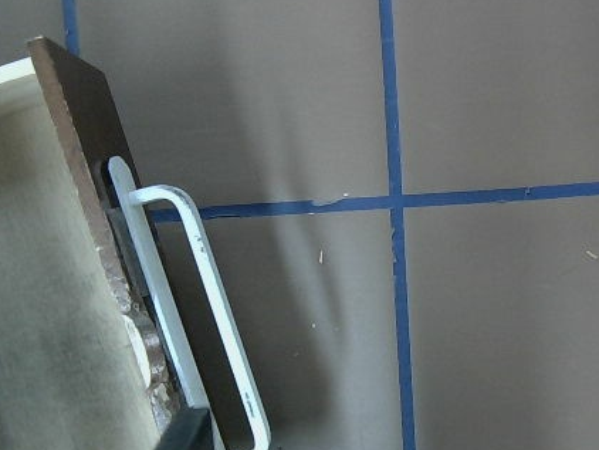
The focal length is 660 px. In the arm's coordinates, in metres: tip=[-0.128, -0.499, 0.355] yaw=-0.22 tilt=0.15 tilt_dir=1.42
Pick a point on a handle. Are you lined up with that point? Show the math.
Handle: pixel (134, 199)
Spot straight below the gripper: (395, 286)
Offset right in the image: about -0.138 m
Offset up in the image: about 0.062 m
Image right, in the arm's axes = (cos(yaw), sin(yaw)) = (cos(-0.22), sin(-0.22)) = (0.976, -0.218)
Image up, in the arm's axes = (-sin(yaw), cos(yaw)) = (0.218, 0.976)
Move = offset right * image right + offset up * image up = -0.138 * (0.976, -0.218) + 0.062 * (0.218, 0.976) = (-0.121, 0.091) m
Target = tip + move = (-0.128, -0.499) + (-0.121, 0.091) = (-0.249, -0.408) m
Length of the move = sqrt((-0.121)^2 + 0.091^2) = 0.151 m
Lined up (within 0.02 m)? 0.151 >= 0.02, so no
